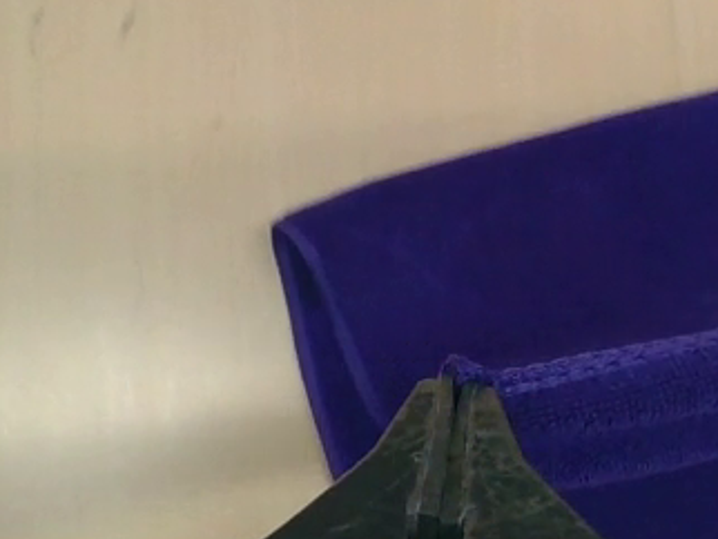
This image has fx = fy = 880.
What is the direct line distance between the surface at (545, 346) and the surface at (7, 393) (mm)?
213 mm
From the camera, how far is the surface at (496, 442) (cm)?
10.9 cm
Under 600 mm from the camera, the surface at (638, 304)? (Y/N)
Y
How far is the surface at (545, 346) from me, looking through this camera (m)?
0.373 m
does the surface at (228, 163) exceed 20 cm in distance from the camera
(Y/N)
Y
